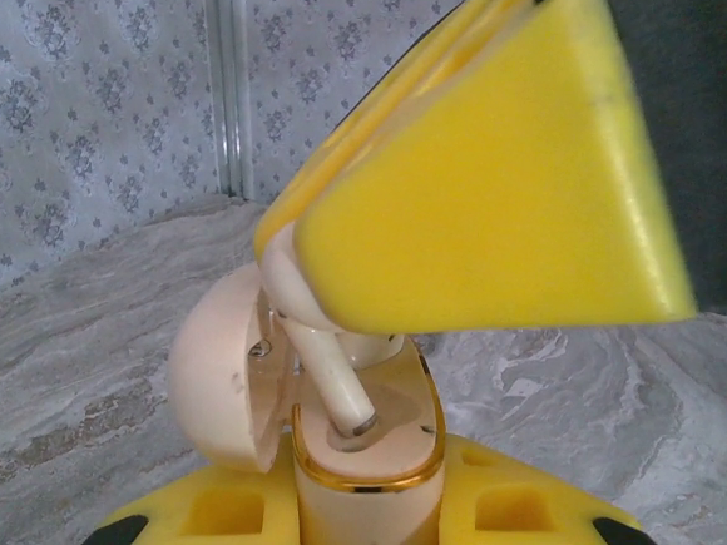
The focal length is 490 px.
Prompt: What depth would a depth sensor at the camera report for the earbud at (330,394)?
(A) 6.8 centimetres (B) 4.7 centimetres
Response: A

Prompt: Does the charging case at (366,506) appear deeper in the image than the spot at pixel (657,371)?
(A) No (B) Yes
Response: A

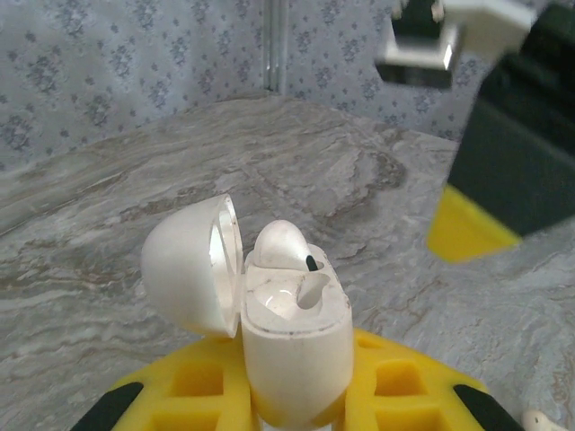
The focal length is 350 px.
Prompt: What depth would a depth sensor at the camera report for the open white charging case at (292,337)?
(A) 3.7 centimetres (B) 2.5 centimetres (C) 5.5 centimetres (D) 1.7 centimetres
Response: C

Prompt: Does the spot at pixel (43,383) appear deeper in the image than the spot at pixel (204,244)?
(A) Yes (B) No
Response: A

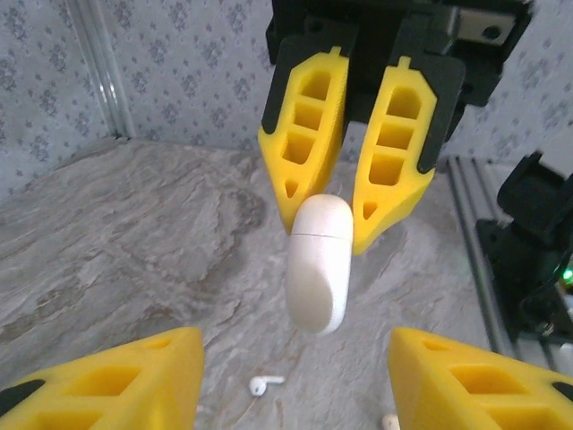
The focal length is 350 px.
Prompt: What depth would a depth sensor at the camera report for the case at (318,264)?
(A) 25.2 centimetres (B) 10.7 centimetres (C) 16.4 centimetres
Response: B

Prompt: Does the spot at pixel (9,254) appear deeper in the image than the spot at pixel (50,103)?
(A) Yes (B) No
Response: B

